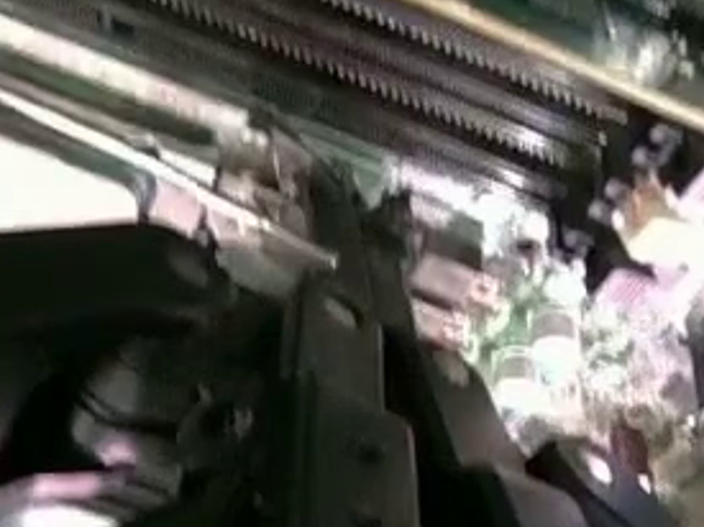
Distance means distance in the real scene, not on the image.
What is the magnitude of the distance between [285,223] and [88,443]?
2.28 inches

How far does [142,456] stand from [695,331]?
0.11m

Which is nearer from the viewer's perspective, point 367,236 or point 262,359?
point 262,359

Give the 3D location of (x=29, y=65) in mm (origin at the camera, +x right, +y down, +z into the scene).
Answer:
(-48, -30, 149)

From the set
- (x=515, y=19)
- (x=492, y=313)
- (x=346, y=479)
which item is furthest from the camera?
(x=492, y=313)

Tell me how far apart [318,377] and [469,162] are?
62 millimetres

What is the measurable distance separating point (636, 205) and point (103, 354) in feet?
0.25

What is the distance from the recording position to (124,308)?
9.9cm

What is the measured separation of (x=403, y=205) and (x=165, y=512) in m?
0.09

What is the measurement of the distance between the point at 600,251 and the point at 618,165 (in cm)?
1.3

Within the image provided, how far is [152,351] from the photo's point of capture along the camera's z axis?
105 mm

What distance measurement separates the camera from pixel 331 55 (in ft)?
0.47

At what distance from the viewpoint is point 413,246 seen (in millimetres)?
165

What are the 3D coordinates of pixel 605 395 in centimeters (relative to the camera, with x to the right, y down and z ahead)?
(4.6, 2.4, 18.9)

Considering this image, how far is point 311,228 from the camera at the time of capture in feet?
0.48

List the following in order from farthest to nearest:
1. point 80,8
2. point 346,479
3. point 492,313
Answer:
point 492,313 → point 80,8 → point 346,479

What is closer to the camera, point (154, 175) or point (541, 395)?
point (154, 175)

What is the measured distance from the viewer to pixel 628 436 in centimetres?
19.2

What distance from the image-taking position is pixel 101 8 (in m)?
0.14

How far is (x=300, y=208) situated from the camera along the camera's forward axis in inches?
6.02

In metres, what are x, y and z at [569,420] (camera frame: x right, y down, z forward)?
(0.040, 0.030, 0.194)

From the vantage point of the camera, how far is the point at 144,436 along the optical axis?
0.11m
